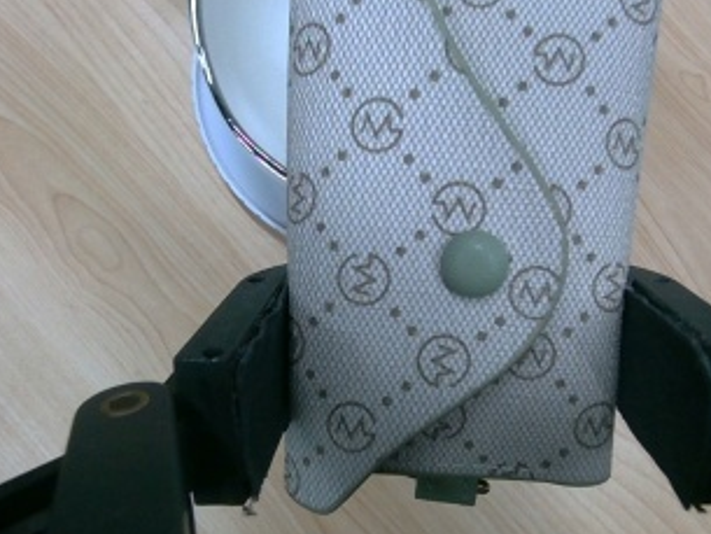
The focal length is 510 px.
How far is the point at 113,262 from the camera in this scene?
0.805ft

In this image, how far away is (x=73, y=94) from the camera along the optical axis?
25.2 cm

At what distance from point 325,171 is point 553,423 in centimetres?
5.5

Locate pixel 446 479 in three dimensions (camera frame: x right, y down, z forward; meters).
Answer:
(0.016, 0.037, 0.086)

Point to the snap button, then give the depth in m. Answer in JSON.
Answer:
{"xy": [476, 267], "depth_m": 0.076}

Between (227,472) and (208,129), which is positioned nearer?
(227,472)

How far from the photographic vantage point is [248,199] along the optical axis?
9.13 inches

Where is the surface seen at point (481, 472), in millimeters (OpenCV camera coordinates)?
(21, 35, 83)

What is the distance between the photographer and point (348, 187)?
3.11 inches

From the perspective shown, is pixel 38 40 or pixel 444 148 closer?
pixel 444 148

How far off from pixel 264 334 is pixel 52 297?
0.681ft

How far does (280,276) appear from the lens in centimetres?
9.4

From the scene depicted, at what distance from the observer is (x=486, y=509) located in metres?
0.23

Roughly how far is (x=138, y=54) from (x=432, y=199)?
0.748 feet

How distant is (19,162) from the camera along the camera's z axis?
0.25 metres

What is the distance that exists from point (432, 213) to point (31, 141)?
24.1 centimetres

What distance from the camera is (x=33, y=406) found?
241mm

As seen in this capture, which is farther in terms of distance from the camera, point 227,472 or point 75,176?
point 75,176
